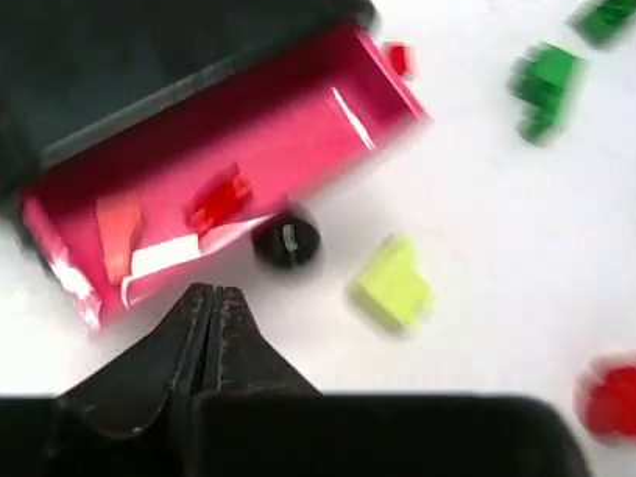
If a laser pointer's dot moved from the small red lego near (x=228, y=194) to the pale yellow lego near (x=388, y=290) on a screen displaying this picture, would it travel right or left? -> Right
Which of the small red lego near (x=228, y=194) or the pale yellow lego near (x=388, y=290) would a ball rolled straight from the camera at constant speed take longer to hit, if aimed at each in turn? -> The pale yellow lego
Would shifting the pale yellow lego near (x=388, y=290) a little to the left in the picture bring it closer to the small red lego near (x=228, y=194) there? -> Yes
